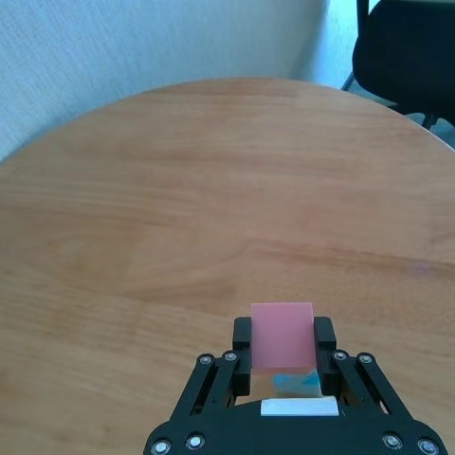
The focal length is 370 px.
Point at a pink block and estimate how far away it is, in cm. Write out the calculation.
Pixel: (282, 326)
Opposite edges: (281, 303), (283, 370)
Span in pixels = sqrt((283 - 281)**2 + (370 - 303)**2) = 67 px
Actual span ~ 3.2 cm
Depth = focal length * actual span / span in pixels = 370 * 3.2 / 67 = 17.7 cm
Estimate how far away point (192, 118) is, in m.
0.436
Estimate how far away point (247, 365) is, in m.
0.148
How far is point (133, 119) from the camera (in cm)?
45.2
